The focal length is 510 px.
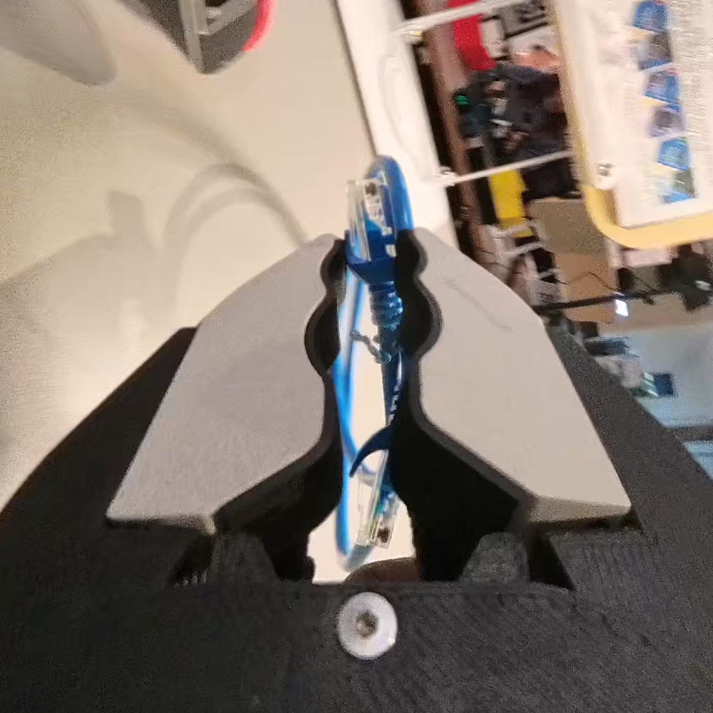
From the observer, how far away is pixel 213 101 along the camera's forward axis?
0.669 ft

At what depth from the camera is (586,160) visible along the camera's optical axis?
0.406 m

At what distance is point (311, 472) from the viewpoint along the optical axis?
0.074 m

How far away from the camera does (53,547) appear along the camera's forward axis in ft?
0.218

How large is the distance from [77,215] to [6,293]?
0.103 feet

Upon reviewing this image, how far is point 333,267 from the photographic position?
118 millimetres

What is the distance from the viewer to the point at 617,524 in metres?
0.066

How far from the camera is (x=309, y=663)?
0.053 m

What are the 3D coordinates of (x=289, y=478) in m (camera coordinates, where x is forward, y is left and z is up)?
(0.072, 0.009, -0.015)

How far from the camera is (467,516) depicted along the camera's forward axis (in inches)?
2.83

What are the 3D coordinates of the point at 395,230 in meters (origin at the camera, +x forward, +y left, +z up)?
(0.128, -0.011, 0.034)

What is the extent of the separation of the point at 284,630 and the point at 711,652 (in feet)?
0.141

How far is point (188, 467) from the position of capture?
7.4 cm

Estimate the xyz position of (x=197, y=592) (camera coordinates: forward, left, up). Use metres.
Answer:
(0.058, 0.016, -0.023)
